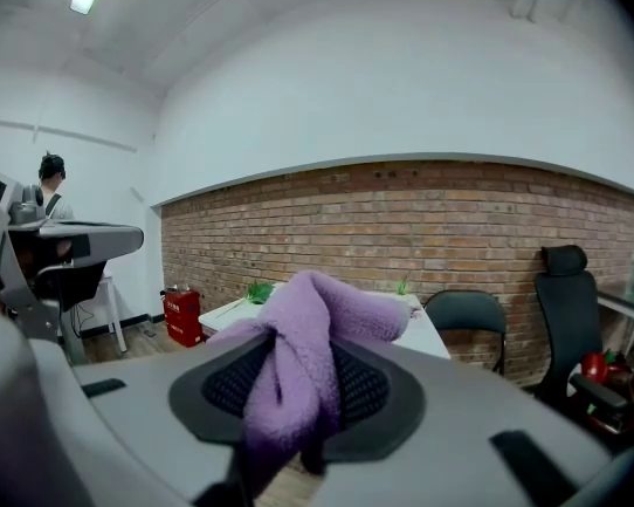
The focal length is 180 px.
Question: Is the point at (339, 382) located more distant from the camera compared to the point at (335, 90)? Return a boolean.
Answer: False

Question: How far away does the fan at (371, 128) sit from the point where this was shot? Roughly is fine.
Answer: There isn't a fan in this view.

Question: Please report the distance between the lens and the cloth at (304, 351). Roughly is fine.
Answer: 9 cm.

